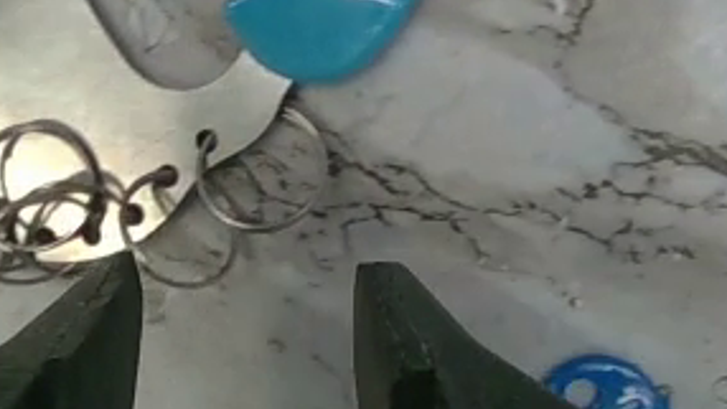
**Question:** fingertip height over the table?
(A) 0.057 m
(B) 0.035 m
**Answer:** B

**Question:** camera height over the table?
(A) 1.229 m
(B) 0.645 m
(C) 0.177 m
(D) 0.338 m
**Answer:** C

